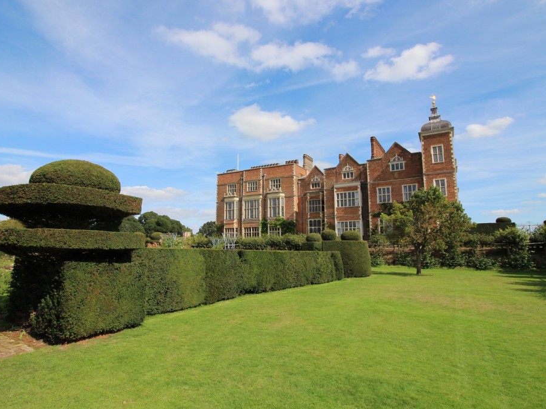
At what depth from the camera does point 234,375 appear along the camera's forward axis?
185 inches

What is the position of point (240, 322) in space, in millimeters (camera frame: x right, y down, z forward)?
(-757, 2757, 7697)

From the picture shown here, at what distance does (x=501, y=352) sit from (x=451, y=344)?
28.8 inches

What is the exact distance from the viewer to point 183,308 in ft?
30.5

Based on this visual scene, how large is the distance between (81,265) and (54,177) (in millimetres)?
1868

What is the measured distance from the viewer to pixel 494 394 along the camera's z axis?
4.16m

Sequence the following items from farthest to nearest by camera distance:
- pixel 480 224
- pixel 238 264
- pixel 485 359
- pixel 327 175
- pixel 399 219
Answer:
pixel 327 175
pixel 480 224
pixel 399 219
pixel 238 264
pixel 485 359

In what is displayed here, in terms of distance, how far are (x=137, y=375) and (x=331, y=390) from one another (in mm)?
2680

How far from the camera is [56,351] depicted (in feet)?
18.4

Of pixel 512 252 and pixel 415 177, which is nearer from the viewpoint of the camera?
pixel 512 252

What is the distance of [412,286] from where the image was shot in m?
14.3

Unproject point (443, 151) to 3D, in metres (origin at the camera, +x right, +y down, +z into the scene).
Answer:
(15.58, -4.85, 30.94)

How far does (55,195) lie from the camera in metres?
6.21

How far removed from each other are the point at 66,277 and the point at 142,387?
2.92 m

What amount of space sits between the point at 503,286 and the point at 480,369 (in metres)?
11.7

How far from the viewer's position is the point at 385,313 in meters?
8.65

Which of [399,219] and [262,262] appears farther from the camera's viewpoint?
[399,219]

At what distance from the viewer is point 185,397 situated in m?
3.99

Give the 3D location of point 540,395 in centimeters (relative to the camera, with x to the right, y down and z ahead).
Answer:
(323, 232, 413)

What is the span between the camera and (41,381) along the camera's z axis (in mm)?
4393

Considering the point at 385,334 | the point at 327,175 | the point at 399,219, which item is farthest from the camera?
the point at 327,175

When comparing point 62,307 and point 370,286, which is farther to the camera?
point 370,286

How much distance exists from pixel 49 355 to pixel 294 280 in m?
10.7
